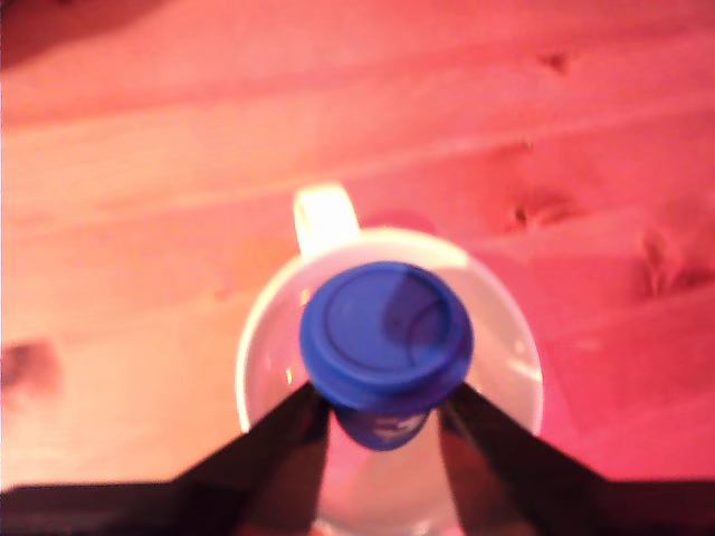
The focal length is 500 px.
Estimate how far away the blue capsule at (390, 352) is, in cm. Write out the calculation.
Real span ≈ 3.3 cm
Endpoints: (322, 284), (440, 402)
Span in pixels = √((440 - 322)² + (402 - 284)²) = 167 px
Distance = focal length · real span / span in pixels = 500 · 3.3 / 167 = 9.9 cm
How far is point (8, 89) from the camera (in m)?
0.226
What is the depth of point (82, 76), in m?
0.233
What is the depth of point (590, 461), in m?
0.216
